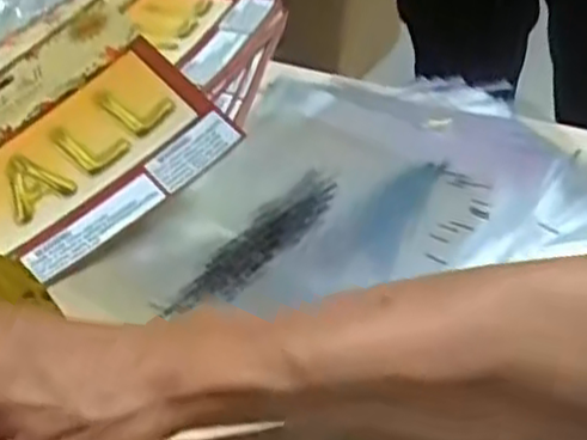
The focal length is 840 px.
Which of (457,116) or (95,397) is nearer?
(95,397)

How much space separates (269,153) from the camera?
58.3 cm

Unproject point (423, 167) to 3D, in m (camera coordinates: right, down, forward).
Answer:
(0.091, -0.036, 0.593)

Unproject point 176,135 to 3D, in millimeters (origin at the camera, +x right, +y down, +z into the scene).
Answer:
(-74, -53, 532)

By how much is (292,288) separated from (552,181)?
0.676 feet

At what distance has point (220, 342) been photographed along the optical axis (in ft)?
1.061

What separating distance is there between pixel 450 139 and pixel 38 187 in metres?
0.291

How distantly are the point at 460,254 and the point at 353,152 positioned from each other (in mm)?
122

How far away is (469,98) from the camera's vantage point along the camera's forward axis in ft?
2.246

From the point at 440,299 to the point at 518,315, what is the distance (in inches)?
1.23

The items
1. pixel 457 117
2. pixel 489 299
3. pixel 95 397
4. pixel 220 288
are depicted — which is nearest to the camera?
pixel 95 397

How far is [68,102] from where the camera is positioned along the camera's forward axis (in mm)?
555

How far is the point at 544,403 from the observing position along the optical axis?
0.334 meters

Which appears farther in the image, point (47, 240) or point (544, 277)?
point (47, 240)

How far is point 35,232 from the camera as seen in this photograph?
0.504 meters

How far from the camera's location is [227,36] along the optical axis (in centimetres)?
65.3

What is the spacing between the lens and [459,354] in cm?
32.5

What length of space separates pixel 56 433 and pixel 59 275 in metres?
0.206

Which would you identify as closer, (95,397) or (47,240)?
(95,397)

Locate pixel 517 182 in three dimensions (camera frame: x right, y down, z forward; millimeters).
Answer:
(151, -25, 574)

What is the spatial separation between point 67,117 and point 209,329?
0.271 meters

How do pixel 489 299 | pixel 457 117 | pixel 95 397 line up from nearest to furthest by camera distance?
pixel 95 397 → pixel 489 299 → pixel 457 117

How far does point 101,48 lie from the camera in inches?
22.50
